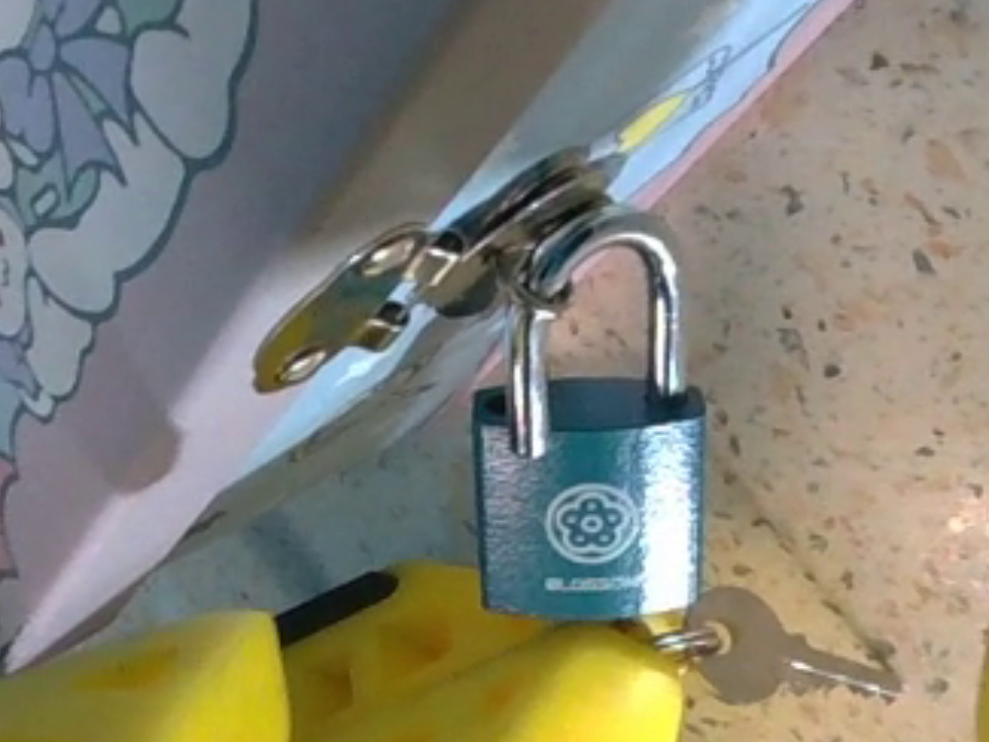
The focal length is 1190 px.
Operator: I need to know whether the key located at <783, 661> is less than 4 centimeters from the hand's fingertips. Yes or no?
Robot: no
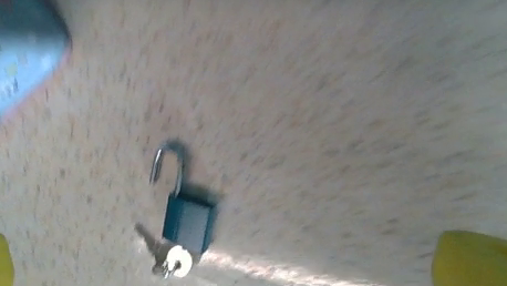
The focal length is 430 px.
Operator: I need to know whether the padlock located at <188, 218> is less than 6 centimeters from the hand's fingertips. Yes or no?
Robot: no
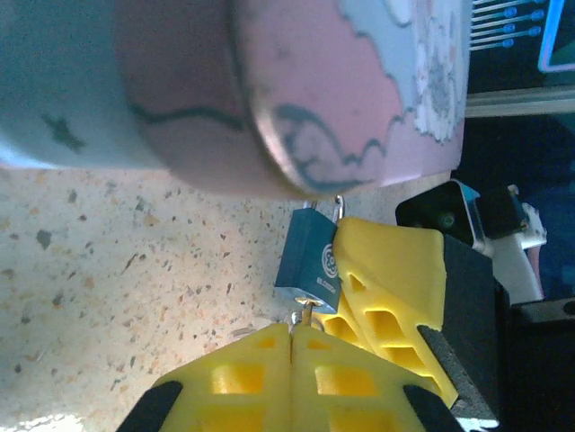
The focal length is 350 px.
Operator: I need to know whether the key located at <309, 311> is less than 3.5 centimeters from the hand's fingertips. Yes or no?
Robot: yes
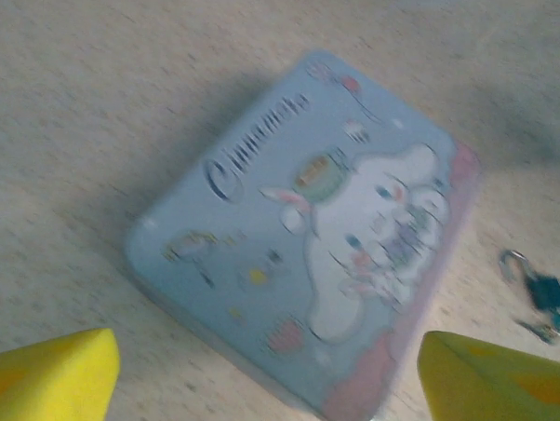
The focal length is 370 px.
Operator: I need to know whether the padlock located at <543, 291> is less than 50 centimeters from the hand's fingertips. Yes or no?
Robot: yes
